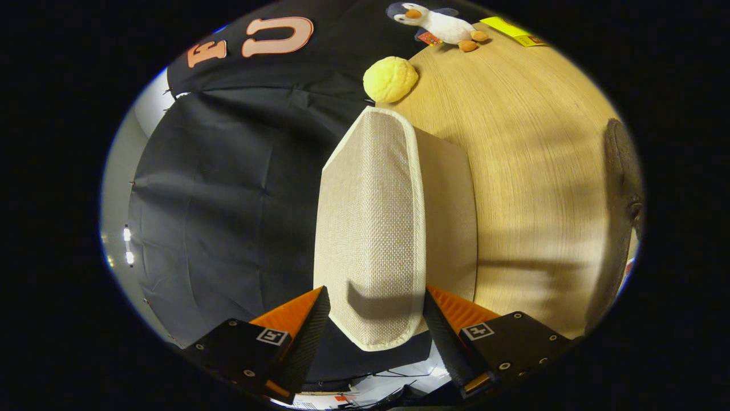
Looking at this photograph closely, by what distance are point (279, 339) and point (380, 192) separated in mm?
129

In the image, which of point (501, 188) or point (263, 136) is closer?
point (501, 188)

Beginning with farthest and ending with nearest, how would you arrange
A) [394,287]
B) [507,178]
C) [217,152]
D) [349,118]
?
1. [349,118]
2. [217,152]
3. [507,178]
4. [394,287]

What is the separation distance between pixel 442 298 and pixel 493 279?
0.174 meters

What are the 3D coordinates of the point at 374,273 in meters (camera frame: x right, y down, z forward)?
(0.003, 0.049, 0.128)

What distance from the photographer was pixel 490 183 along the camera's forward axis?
0.239m

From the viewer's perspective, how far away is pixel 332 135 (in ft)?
2.345

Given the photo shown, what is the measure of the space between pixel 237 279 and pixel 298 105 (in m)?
0.849

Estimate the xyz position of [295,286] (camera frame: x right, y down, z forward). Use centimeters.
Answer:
(-27.6, 30.7, 59.7)

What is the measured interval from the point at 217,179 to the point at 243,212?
18.5 centimetres

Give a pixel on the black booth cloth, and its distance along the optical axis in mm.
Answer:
(228, 199), 517 mm

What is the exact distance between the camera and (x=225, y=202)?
0.511m

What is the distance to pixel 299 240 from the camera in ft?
2.048

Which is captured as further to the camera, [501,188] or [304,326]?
[501,188]

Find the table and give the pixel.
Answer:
(531,170)

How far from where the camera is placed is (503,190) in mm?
219

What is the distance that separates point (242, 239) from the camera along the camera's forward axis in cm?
53.3

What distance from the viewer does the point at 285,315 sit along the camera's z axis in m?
0.091

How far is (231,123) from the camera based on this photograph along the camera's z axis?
0.510m
